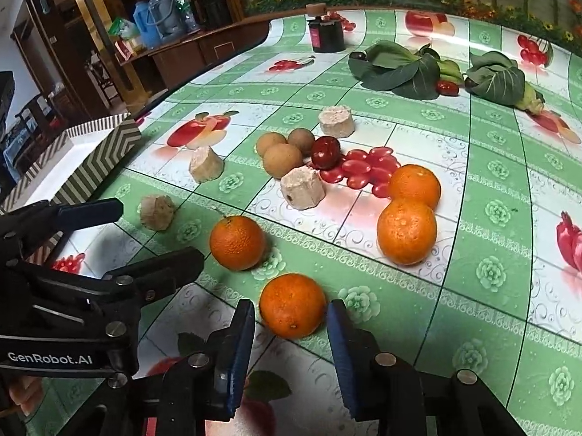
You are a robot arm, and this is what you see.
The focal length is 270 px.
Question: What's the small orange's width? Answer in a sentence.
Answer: The width across the small orange works out to 3.0 cm.

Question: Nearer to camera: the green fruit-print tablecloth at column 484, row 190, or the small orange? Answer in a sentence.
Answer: In the comparison between the green fruit-print tablecloth and the small orange, the closer to the camera is the small orange.

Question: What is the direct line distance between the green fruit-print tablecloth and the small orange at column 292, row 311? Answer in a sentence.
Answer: The vector from the green fruit-print tablecloth to the small orange has a length of 15.7 cm.

